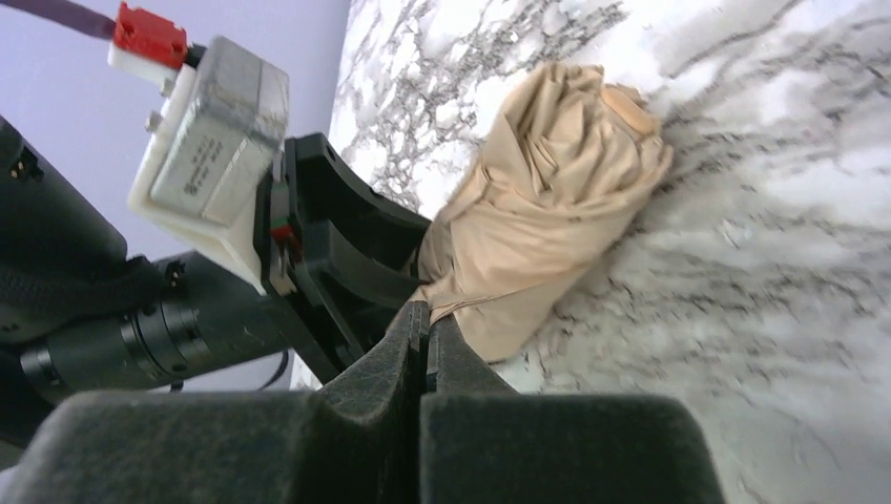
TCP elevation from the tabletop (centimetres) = 8
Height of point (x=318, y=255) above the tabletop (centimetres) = 12
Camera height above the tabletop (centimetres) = 16
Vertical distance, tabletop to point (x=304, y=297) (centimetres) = 12
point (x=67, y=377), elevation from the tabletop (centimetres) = 19
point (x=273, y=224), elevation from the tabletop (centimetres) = 13
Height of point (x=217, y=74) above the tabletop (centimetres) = 16
